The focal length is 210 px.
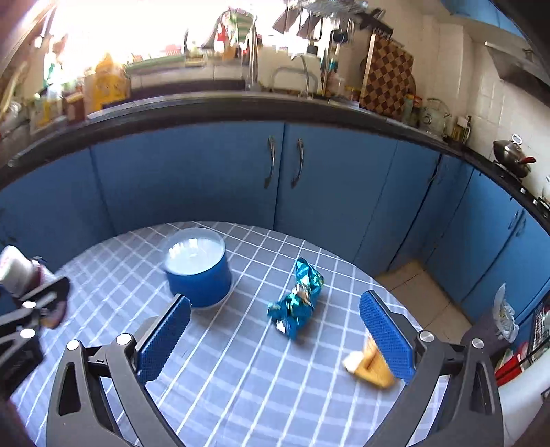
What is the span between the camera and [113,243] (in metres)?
0.263

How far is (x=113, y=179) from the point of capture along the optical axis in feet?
0.983

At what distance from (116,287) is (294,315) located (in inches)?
8.73

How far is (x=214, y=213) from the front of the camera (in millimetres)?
437

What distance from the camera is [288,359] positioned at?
0.178 meters

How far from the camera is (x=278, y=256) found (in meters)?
0.285

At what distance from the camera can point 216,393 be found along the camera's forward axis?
0.143 metres

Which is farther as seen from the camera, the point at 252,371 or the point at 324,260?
the point at 324,260

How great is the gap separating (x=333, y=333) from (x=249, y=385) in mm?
103

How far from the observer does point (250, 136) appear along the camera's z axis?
365 mm

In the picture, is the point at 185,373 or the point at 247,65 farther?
the point at 247,65

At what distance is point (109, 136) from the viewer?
0.824ft

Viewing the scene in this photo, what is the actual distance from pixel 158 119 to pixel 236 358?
362mm

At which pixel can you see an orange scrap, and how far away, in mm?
(370, 369), 151 mm

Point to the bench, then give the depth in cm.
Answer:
(241, 378), 15.8 cm

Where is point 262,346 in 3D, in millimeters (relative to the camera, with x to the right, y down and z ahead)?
(-12, 110, 186)

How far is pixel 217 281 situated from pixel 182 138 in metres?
0.262

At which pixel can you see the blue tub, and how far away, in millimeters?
[197, 271], 186 millimeters

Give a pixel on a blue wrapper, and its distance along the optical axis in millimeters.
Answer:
(297,304), 198 millimeters

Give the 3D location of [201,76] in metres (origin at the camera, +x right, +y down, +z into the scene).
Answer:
(-0.289, -0.625, 0.631)
